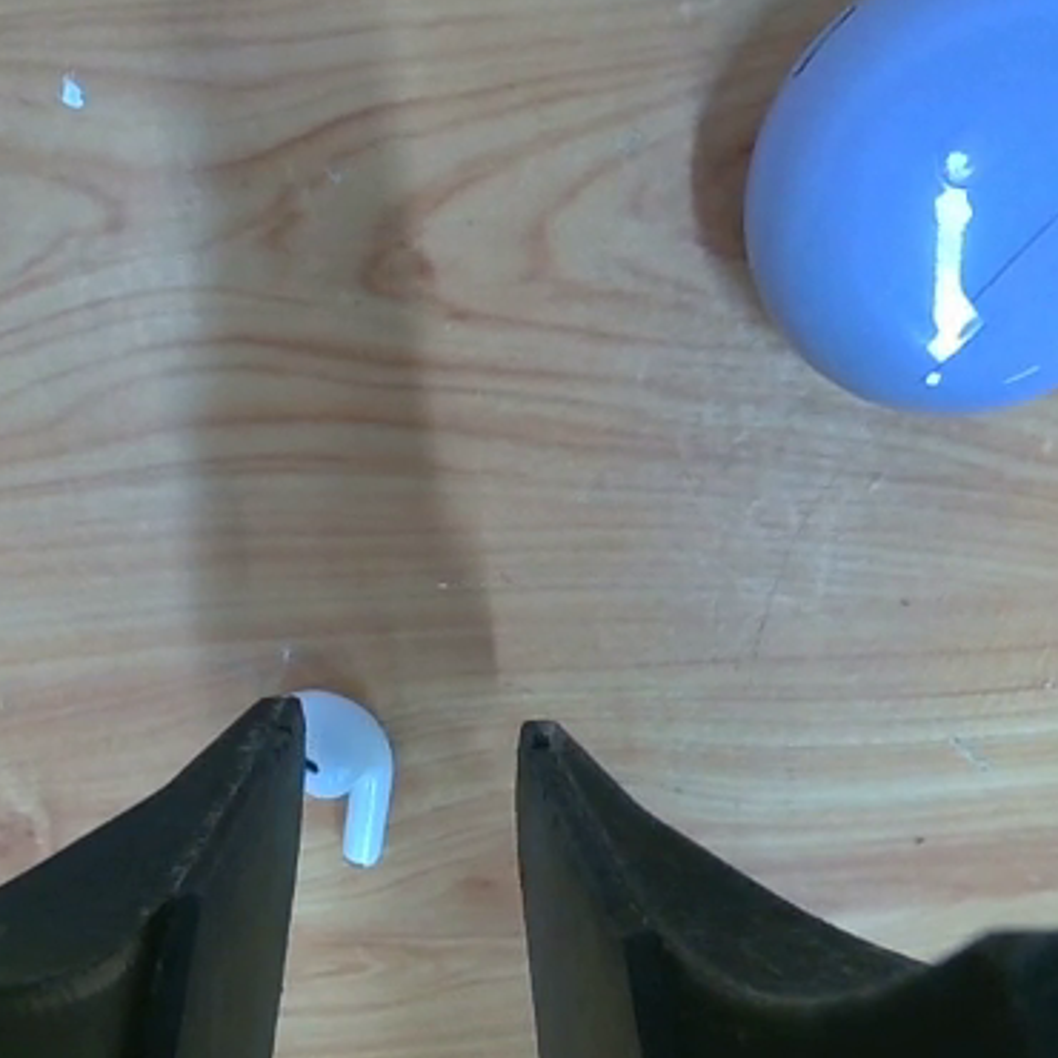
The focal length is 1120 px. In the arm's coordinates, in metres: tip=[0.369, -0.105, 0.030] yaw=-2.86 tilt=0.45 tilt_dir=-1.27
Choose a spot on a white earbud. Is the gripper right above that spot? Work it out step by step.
White earbud: pixel (347, 747)
Spot straight below the gripper: (405, 669)
Offset right in the image ≈ -0.009 m
Offset up in the image ≈ -0.012 m
Image right, in the arm's axes = (cos(yaw), sin(yaw)) = (cos(-2.86), sin(-2.86)) = (-0.961, -0.278)
Image up, in the arm's axes = (-sin(yaw), cos(yaw)) = (0.278, -0.961)
Move = offset right × image right + offset up × image up = -0.009 × (-0.961, -0.278) + (-0.012) × (0.278, -0.961) = (0.005, 0.014) m
New position = tip + move = (0.369, -0.105) + (0.005, 0.014) = (0.374, -0.091) m
Length of the move = √(0.005² + 0.014²) = 0.015 m
Lined up (within 0.02 m)? 0.015 < 0.02, so yes
